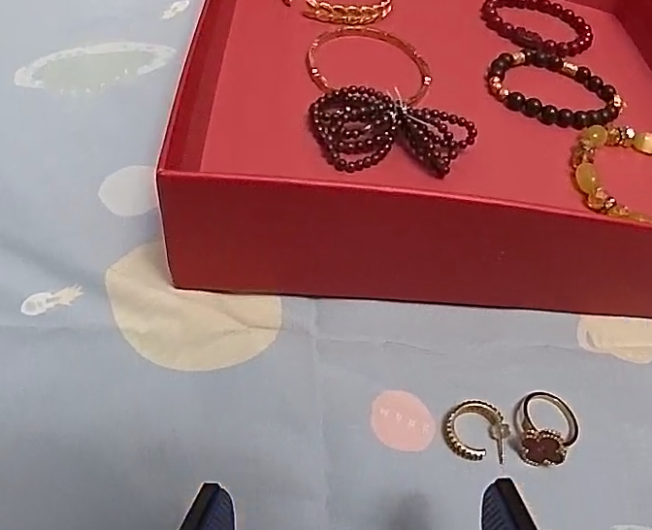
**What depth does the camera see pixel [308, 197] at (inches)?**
5.8 inches

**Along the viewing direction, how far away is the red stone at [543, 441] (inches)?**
6.3 inches

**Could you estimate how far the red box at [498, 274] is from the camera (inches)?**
6.8 inches

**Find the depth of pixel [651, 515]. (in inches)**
6.0 inches

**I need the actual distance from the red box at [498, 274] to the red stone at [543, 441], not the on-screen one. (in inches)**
2.0 inches

